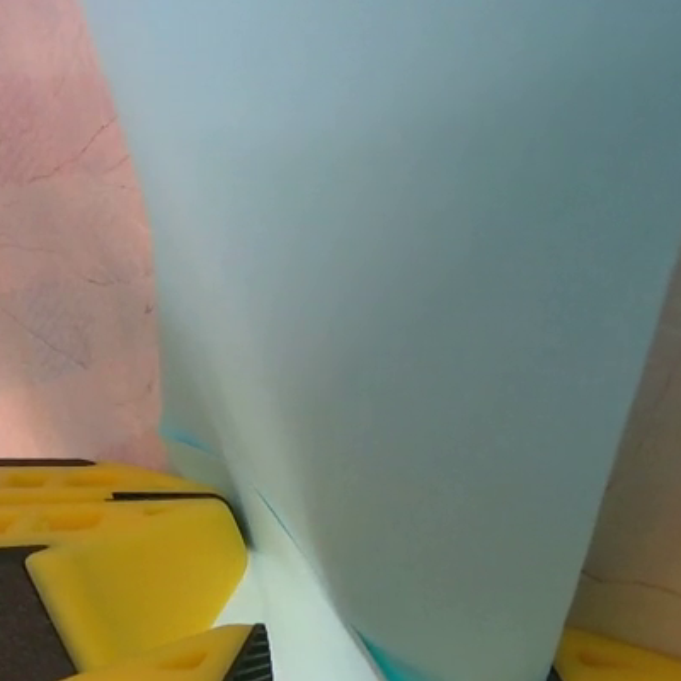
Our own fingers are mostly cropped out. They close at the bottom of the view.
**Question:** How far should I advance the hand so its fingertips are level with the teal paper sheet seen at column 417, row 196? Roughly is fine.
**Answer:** 1 centimetre.

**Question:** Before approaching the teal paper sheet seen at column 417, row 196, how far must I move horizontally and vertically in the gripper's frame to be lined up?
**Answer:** Shift 0.1 inches to the right and 2.4 inches up.

